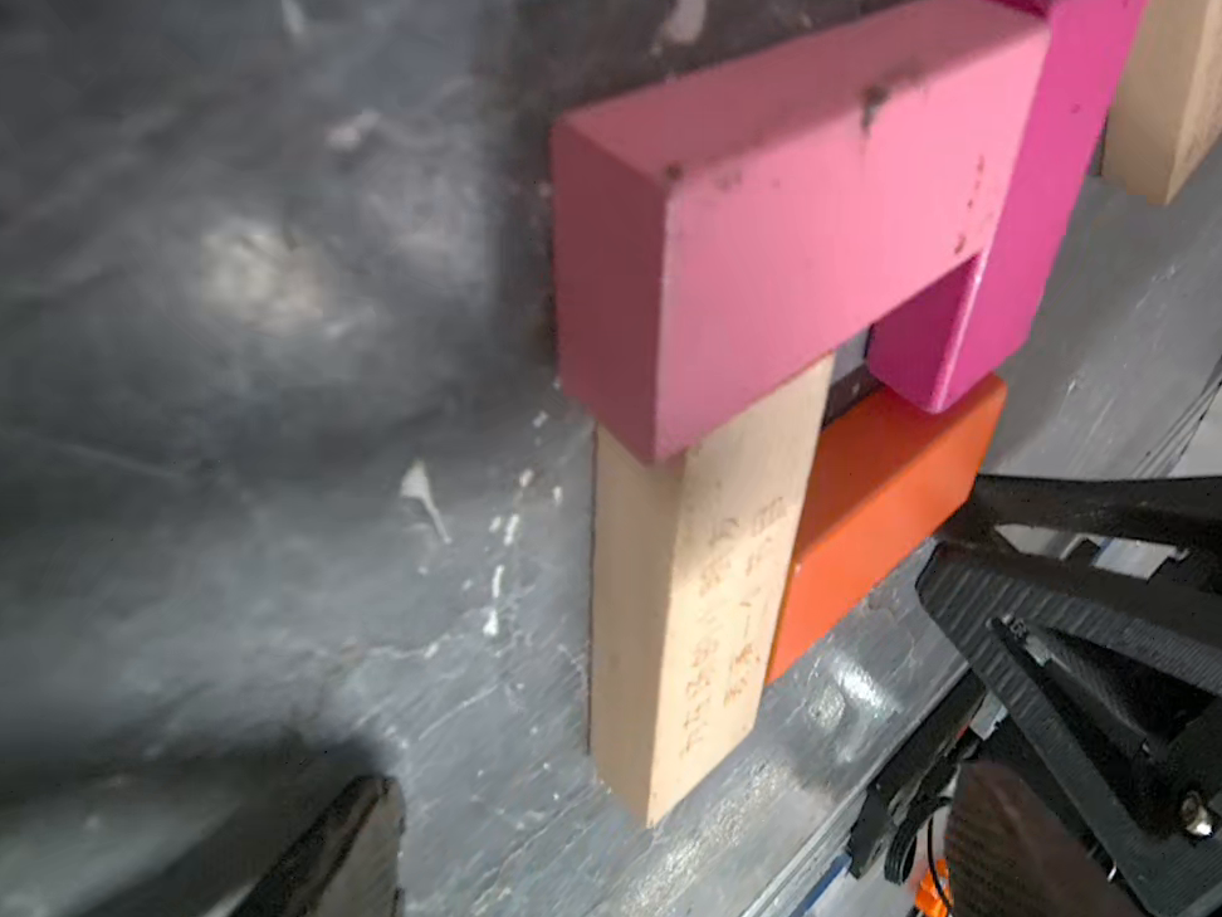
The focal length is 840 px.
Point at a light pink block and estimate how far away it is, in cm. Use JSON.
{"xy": [763, 194], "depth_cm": 7.1}
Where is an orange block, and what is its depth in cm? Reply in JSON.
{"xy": [898, 457], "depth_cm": 13.2}
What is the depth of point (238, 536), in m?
0.068
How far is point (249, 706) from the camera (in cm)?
7.7
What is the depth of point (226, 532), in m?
0.067
